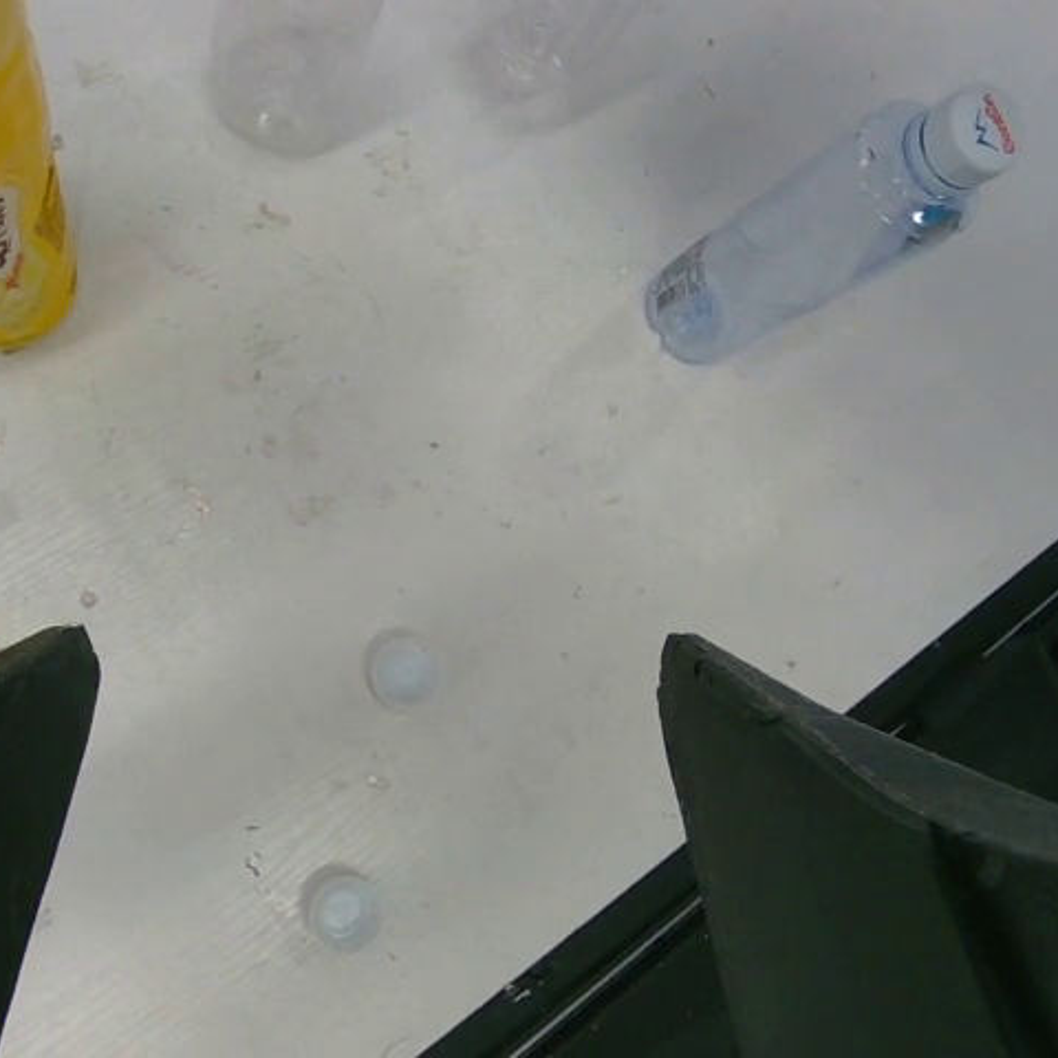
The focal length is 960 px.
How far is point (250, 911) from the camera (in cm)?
39.6
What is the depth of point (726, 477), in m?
0.48
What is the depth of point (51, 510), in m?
0.40
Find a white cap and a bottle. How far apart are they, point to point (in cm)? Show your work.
White cap: pixel (973, 126), depth ≈ 31.1 cm
Bottle: pixel (876, 199), depth ≈ 34.4 cm
Gap across the image ≈ 2.0 cm
Depth gap = 34.4 - 31.1 = 3.3 cm
Total distance = sqrt(gap across the image^2 + depth gap^2) = sqrt(2.0^2 + 3.3^2) = 3.9 cm
